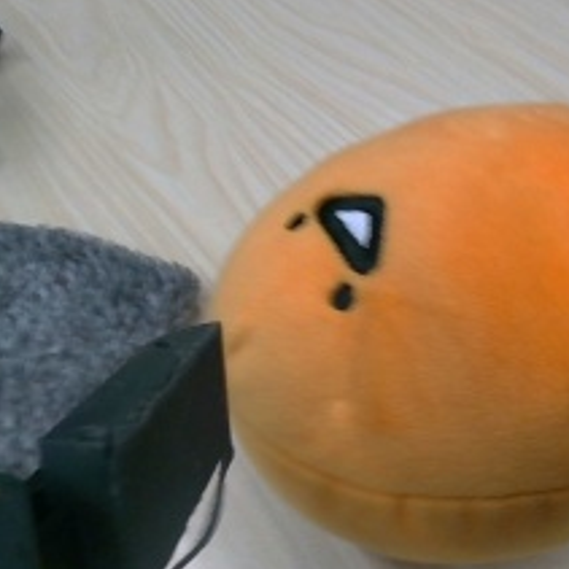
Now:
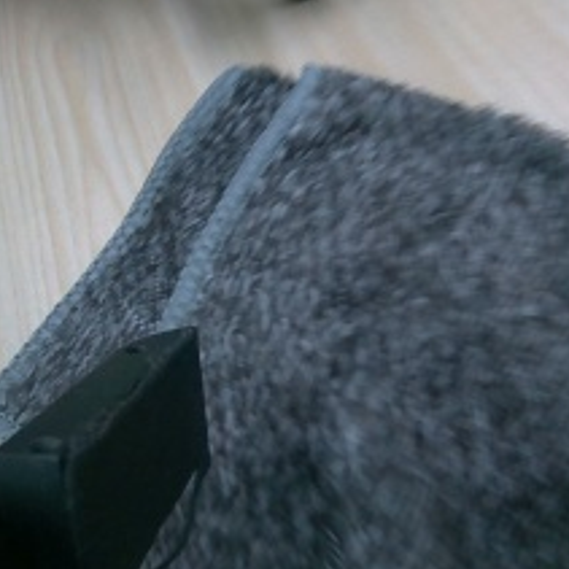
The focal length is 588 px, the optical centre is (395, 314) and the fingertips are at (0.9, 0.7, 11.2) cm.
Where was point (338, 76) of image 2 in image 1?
out of view
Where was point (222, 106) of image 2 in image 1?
out of view
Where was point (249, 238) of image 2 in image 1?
out of view
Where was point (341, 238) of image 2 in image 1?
out of view
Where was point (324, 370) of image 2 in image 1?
out of view
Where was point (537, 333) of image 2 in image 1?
[56, 362]
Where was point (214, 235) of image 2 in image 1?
out of view
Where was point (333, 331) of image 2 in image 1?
out of view
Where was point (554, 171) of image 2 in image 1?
[78, 259]
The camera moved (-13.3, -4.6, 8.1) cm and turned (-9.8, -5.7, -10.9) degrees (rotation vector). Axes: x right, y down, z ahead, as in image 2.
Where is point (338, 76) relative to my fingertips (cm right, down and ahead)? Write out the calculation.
In image 1: out of view, so can't triangulate
Depth ~ 16.2 cm
Right of the camera = (x - centre x) * depth / focal length = (338 - 395) * 16.2 / 588 = -1.6 cm
Down from the camera = (y - centre y) * depth / focal length = (76 - 314) * 16.2 / 588 = -6.6 cm
Offset = (right, down, depth) - fingertips = (-1.6, -6.6, 16.2) - (0.9, 0.7, 11.2) = (-2.5, -7.3, 5.0) cm
If I closed now, would that point be between the fingertips? no
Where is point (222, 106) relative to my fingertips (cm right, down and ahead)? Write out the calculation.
In image 1: out of view, so can't triangulate
Depth ~ 16.3 cm
Right of the camera = (x - centre x) * depth / focal length = (222 - 395) * 16.3 / 588 = -4.8 cm
Down from the camera = (y - centre y) * depth / focal length = (106 - 314) * 16.3 / 588 = -5.8 cm
Offset = (right, down, depth) - fingertips = (-4.8, -5.8, 16.3) - (0.9, 0.7, 11.2) = (-5.7, -6.5, 5.1) cm
If I closed now, would that point be between the fingertips? no
